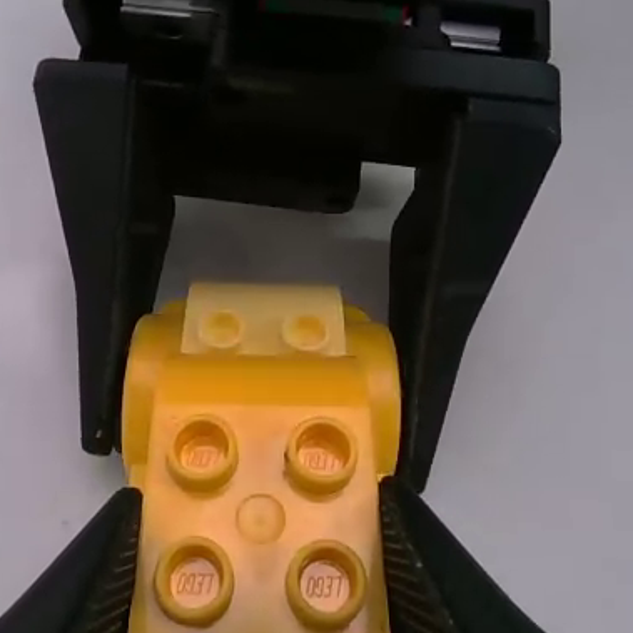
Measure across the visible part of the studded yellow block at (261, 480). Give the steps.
Physical size ≈ 3.7 cm
Opposite edges: (129, 480), (379, 480)
Size in pixels = 379 - 129 = 250 px
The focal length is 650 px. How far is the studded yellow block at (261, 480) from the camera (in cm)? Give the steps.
Distance from the camera = focal length · physical size / size in pixels = 650 · 3.7 / 250 = 9.6 cm
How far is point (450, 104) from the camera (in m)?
0.123
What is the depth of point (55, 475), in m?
0.148
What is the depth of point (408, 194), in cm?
20.7
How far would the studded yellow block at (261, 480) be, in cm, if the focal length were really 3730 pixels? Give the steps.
Distance from the camera = focal length · physical size / size in pixels = 3730 · 3.7 / 250 = 55.2 cm
